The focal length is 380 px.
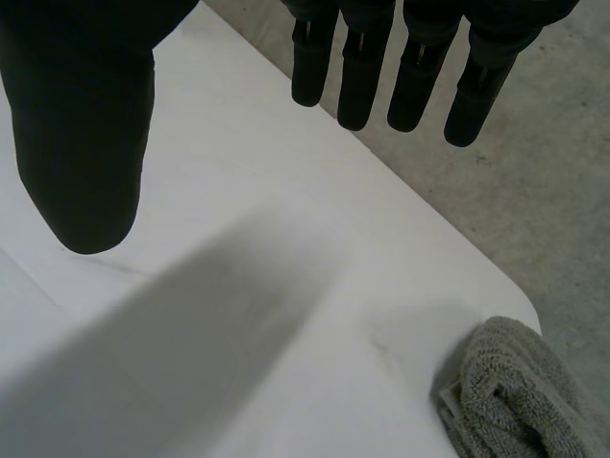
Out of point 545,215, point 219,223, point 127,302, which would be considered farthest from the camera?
point 545,215

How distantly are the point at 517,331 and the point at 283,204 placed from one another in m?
0.263

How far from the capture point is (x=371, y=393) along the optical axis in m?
0.279

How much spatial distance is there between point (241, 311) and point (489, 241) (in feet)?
1.683

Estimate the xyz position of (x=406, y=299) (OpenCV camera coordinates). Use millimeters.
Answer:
(105, 73, 391)

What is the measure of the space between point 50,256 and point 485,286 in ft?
1.729

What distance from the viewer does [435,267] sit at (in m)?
0.487

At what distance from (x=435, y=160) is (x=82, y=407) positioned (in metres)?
0.580

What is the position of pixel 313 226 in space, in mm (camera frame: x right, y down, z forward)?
(9, -2, 377)

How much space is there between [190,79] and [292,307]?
314 millimetres

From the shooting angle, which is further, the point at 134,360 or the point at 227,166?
the point at 227,166

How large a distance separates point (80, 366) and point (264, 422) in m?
0.103

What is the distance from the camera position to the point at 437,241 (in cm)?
55.1

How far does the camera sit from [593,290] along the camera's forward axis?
1.952 feet

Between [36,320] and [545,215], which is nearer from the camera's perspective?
[36,320]

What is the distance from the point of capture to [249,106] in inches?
19.14

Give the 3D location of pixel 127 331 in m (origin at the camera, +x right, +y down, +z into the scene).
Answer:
(-0.096, 0.056, 0.204)

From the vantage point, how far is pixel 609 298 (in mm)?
590

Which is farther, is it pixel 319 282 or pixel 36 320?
pixel 319 282

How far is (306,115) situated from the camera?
0.584m

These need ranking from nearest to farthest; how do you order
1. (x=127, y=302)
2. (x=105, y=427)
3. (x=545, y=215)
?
(x=105, y=427) → (x=127, y=302) → (x=545, y=215)

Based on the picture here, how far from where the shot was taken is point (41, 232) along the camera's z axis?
214 millimetres

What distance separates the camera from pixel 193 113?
398 millimetres
